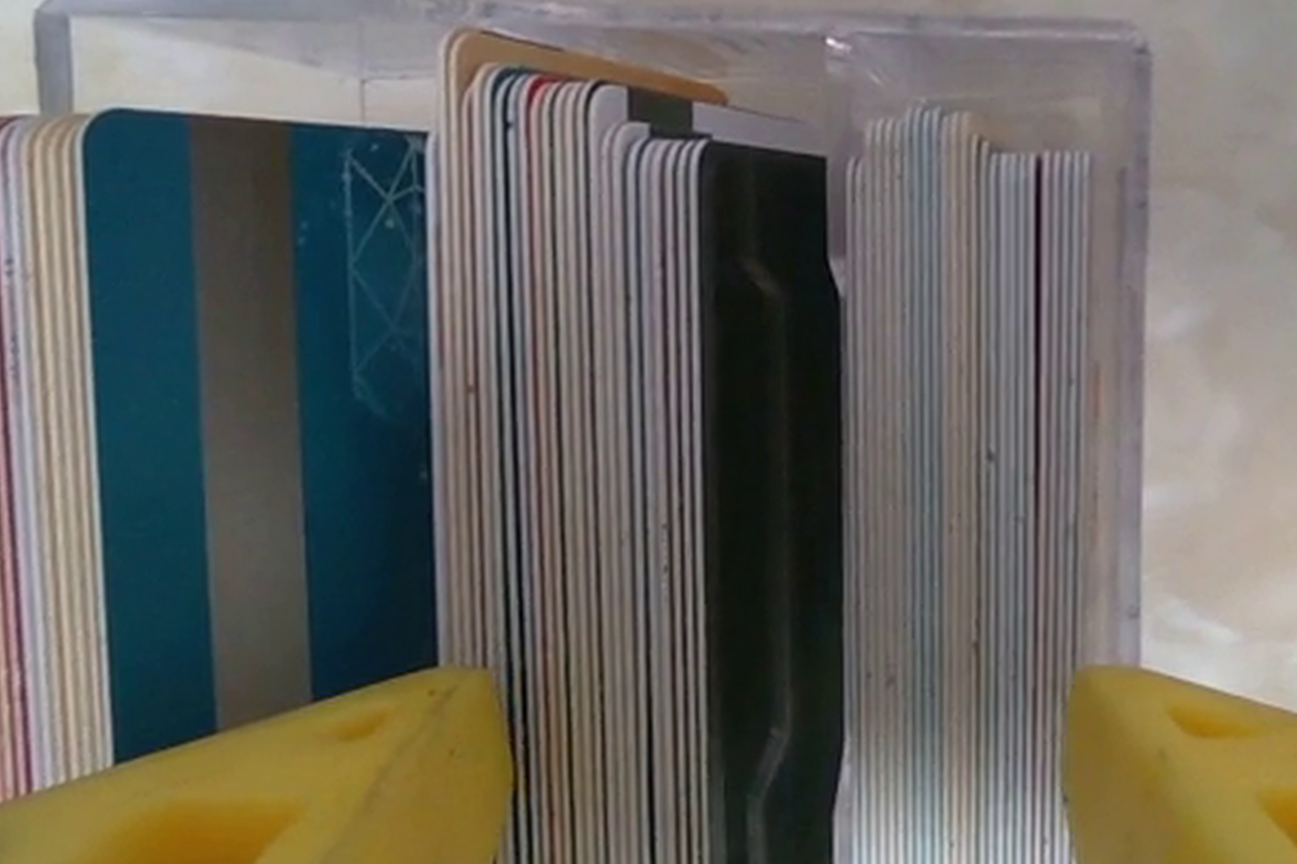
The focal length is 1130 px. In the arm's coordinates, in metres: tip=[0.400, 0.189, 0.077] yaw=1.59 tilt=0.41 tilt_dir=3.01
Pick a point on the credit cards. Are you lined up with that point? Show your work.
Credit cards: pixel (631, 514)
Spot straight below the gripper: (780, 721)
Error right in the image ≈ -0.013 m
Error up in the image ≈ 0.018 m
Image right, in the arm's axes = (cos(yaw), sin(yaw)) = (cos(1.59), sin(1.59)) = (-0.019, 1.000)
Image up, in the arm's axes = (-sin(yaw), cos(yaw)) = (-1.000, -0.019)
Move = error right · image right + error up · image up = -0.013 · (-0.019, 1.000) + 0.018 · (-1.000, -0.019) = (-0.018, -0.013) m
New position = tip + move = (0.400, 0.189) + (-0.018, -0.013) = (0.382, 0.176) m
Distance to move = √((-0.018)² + (-0.013)²) = 0.022 m
Lined up (within 0.02 m)? 0.022 ≥ 0.02, so no
